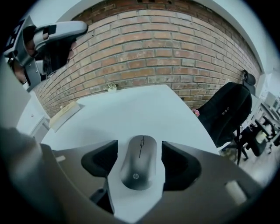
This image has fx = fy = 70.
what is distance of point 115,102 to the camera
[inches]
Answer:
13.4
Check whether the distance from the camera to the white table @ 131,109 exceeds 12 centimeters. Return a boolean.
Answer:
true
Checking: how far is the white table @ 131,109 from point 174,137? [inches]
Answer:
7.2
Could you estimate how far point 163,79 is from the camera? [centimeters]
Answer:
43.5
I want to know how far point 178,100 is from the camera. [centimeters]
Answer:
27.3
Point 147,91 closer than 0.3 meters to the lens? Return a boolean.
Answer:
false
